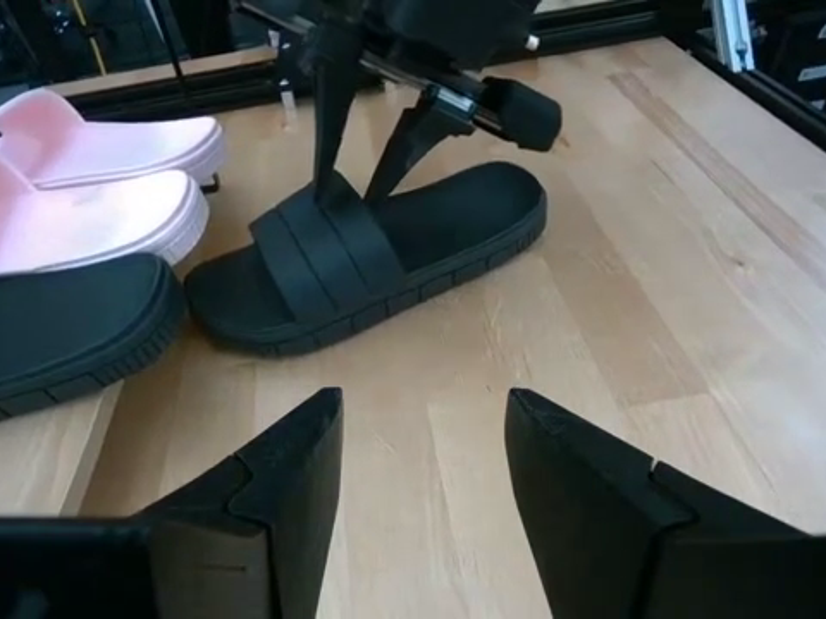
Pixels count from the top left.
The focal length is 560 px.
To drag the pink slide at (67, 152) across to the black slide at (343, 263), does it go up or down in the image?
down
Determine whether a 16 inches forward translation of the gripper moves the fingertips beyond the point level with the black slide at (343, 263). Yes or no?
Yes
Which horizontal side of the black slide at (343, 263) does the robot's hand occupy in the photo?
right
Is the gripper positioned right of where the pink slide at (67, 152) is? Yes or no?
Yes
